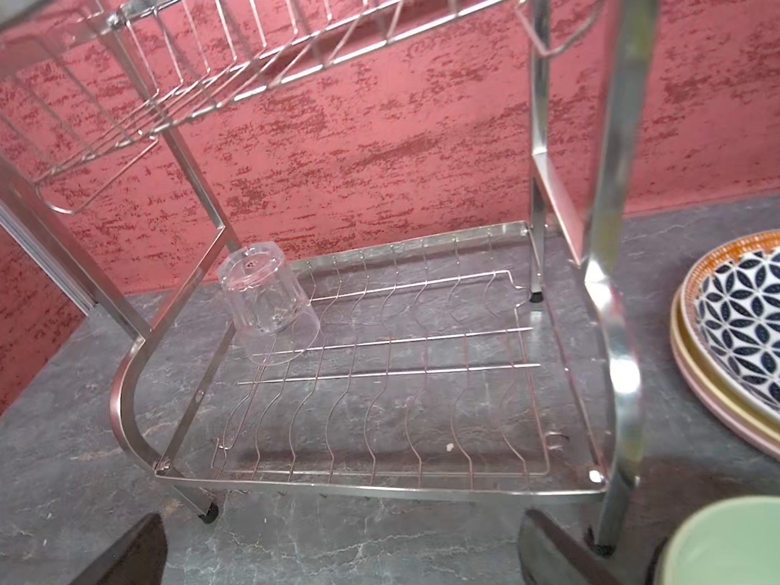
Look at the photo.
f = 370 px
Question: Estimate from the photo: is the dish rack seen at [418, 397] within 200 millimetres of the gripper's fingertips in a straight line?
[1] No [2] Yes
Answer: 1

Question: quick one: does the dish rack seen at [418, 397] move right or left to get to the black-and-white geometric plate seen at [779, 307]?
[1] left [2] right
Answer: 2

Question: If someone dragged the black-and-white geometric plate seen at [779, 307] to the pale green bowl seen at [764, 574], would that drag bring the object closer to the camera or farther from it?
[1] closer [2] farther
Answer: 1

Question: left or right: which way does the pale green bowl seen at [764, 574] go to reach the dish rack seen at [418, 397]?
[1] left [2] right
Answer: 1

Question: The black-and-white geometric plate seen at [779, 307] is the goal: which vertical direction on screen gets the dish rack seen at [418, 397] there?
[1] up [2] down
Answer: 1

Question: If someone slid the pale green bowl seen at [764, 574] over to the black-and-white geometric plate seen at [779, 307], would it travel up or down in the frame?
[1] down [2] up
Answer: 2

